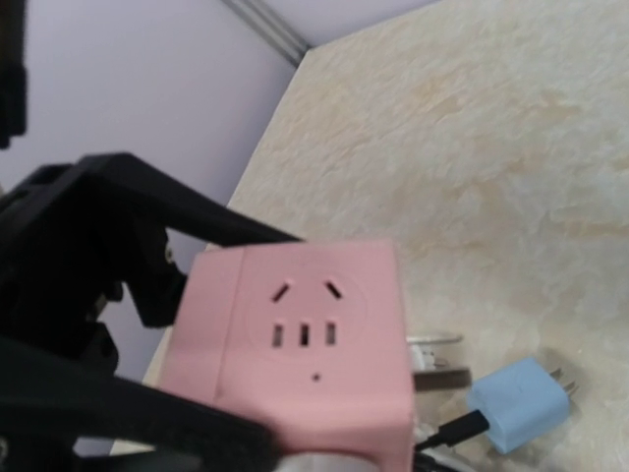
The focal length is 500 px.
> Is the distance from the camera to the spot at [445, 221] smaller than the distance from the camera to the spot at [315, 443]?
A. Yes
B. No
B
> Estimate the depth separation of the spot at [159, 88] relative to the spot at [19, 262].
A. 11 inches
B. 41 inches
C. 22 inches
C
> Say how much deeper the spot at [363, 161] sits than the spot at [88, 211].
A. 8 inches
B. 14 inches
B
